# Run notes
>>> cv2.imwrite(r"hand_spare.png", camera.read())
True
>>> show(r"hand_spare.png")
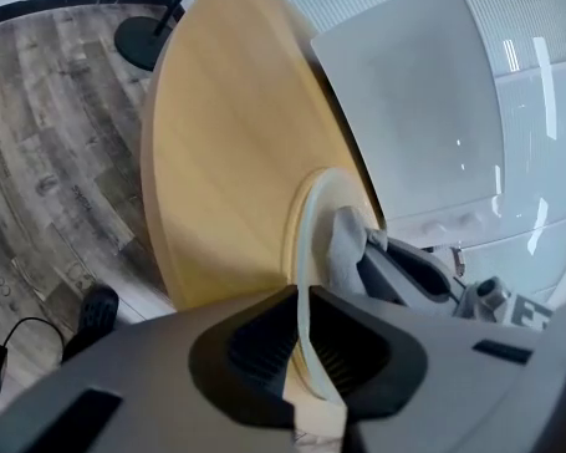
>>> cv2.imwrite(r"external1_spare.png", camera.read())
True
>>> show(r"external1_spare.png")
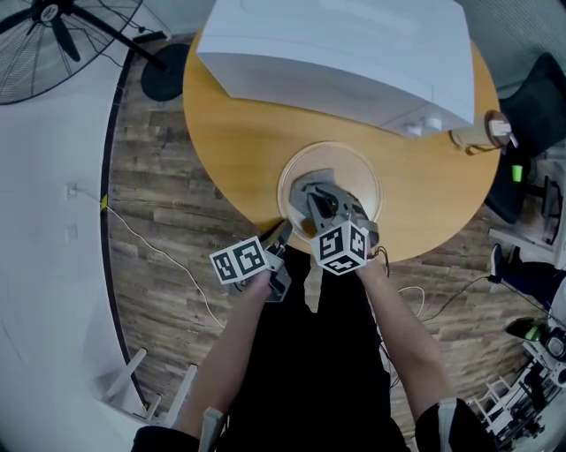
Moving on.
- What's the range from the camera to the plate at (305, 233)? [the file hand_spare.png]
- 14.0 cm.
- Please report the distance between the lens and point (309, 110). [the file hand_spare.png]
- 19.2 cm.
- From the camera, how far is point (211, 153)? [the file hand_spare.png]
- 8.8 cm.
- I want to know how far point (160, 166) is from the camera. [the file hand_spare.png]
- 6.7 cm.
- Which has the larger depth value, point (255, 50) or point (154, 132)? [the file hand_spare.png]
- Point (255, 50).
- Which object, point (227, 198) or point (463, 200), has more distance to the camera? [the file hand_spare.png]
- Point (463, 200).
